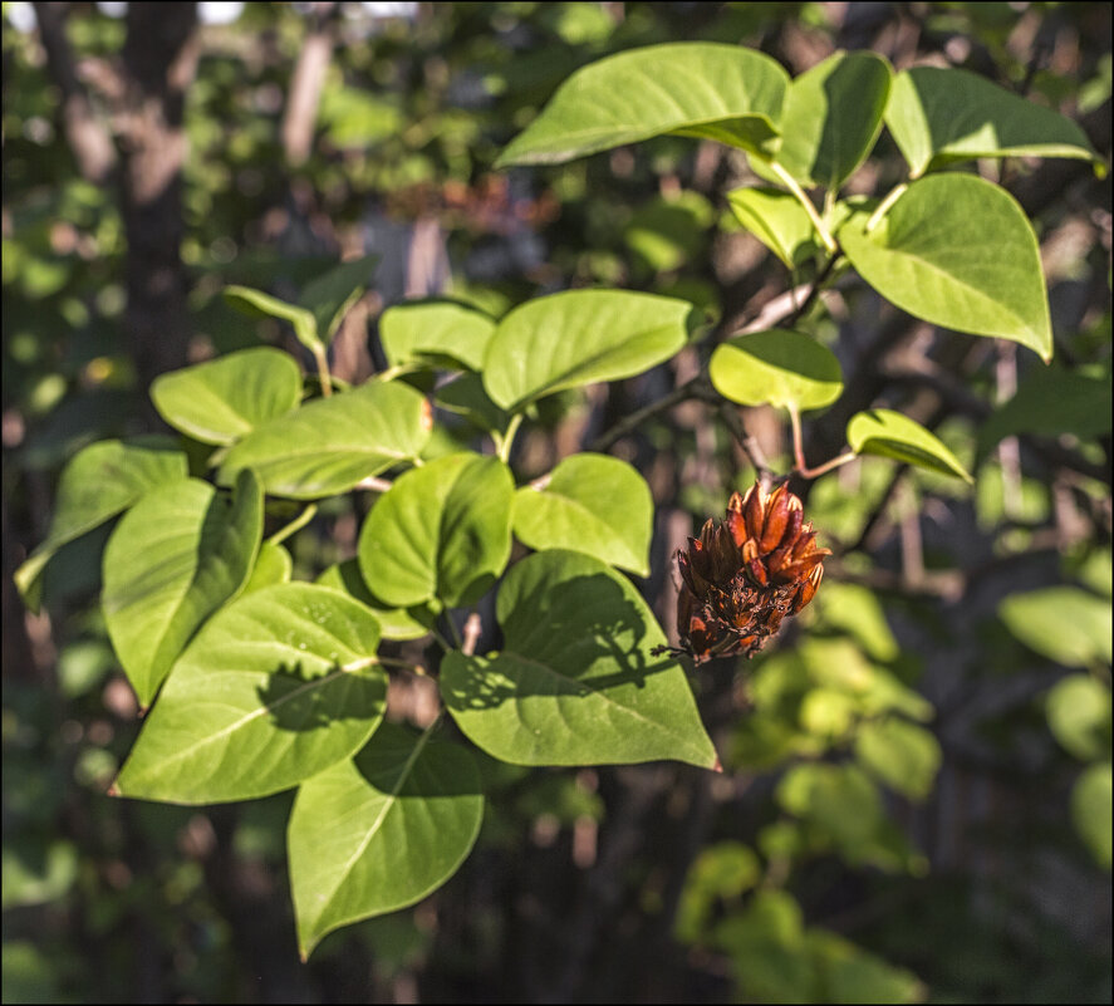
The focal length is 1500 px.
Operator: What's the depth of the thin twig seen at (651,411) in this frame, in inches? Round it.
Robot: 16 in
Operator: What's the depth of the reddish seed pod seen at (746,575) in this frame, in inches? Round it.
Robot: 12 in
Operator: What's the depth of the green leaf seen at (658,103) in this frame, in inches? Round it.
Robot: 15 in
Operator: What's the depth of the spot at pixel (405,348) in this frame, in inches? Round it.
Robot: 17 in
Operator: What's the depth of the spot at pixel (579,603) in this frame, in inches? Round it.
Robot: 13 in
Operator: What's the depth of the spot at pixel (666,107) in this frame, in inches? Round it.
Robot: 15 in
